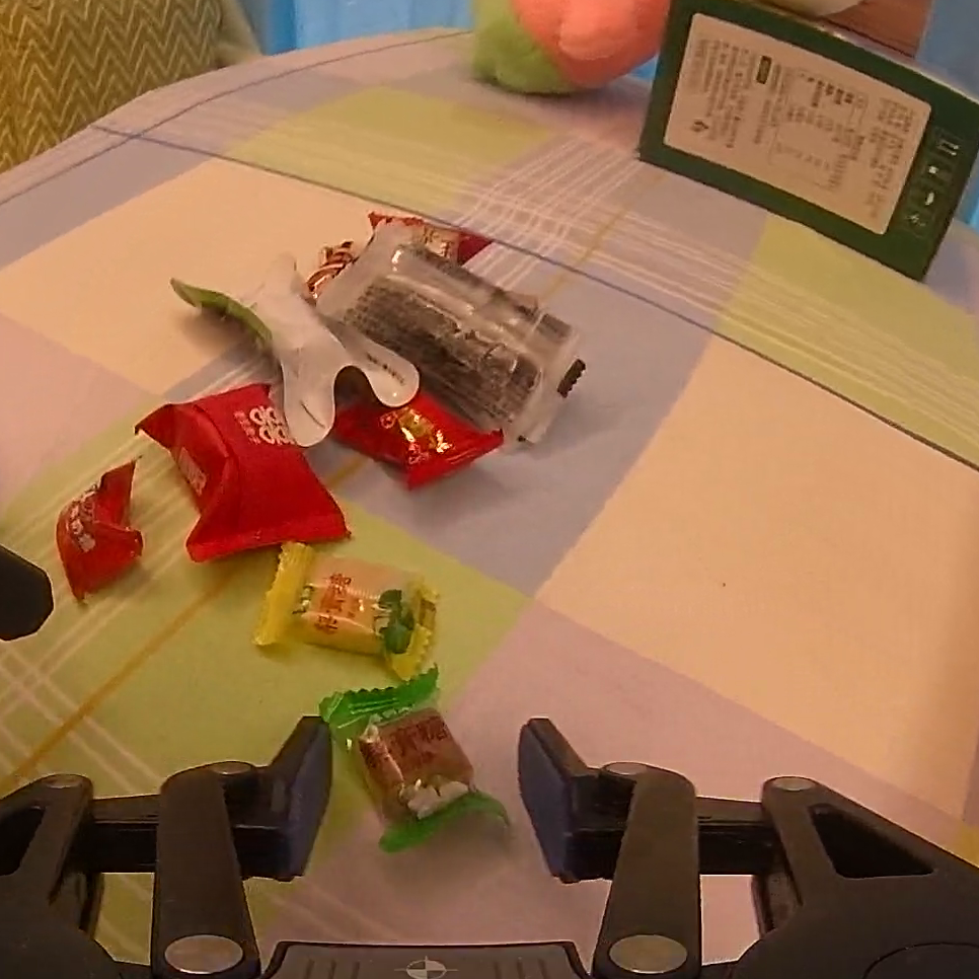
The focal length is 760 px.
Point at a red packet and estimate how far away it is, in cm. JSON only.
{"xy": [418, 436], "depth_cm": 22.5}
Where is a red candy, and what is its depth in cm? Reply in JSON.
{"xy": [254, 486], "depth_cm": 20.6}
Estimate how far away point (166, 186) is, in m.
0.367
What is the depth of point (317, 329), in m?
0.239
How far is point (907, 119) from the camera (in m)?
0.322
